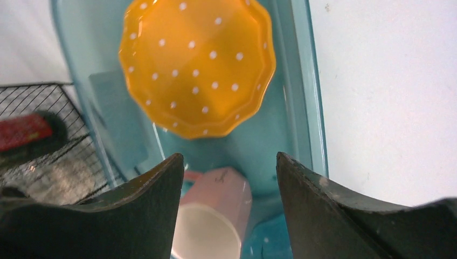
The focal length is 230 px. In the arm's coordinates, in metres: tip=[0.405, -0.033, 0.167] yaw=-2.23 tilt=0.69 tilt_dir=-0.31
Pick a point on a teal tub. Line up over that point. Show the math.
Teal tub: at (304, 81)
Spot straight below the gripper: (263, 115)
Gap right in the image ≈ 0.047 m
Gap up in the image ≈ 0.043 m
Image right, in the arm's axes = (cos(yaw), sin(yaw)) = (cos(-2.23), sin(-2.23)) = (-0.612, -0.790)
Image up, in the arm's axes = (-sin(yaw), cos(yaw)) = (0.790, -0.612)
Move = gap right × image right + gap up × image up = 0.047 × (-0.612, -0.790) + 0.043 × (0.790, -0.612) = (0.005, -0.063) m
Target = tip + move = (0.405, -0.033) + (0.005, -0.063) = (0.410, -0.096) m
Length of the move = √(0.005² + (-0.063)²) = 0.063 m
Lined up before moving (within 0.02 m)? 0.063 ≥ 0.02, so no
